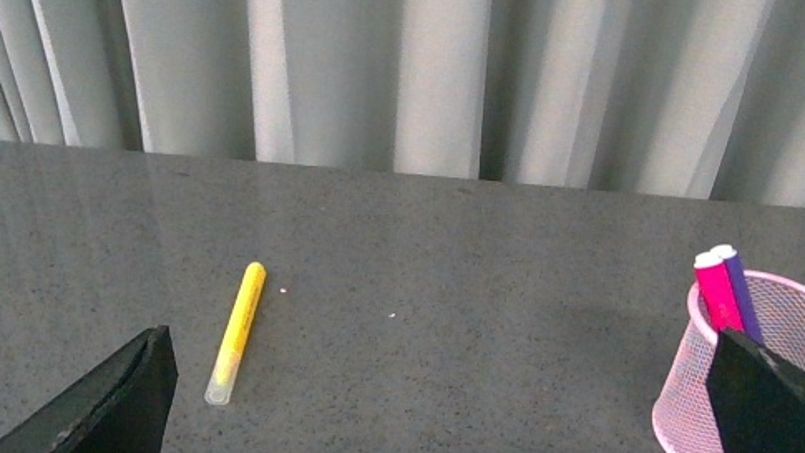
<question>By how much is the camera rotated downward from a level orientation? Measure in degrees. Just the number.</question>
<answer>32</answer>
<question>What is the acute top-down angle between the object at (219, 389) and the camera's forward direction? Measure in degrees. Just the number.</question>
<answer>1</answer>
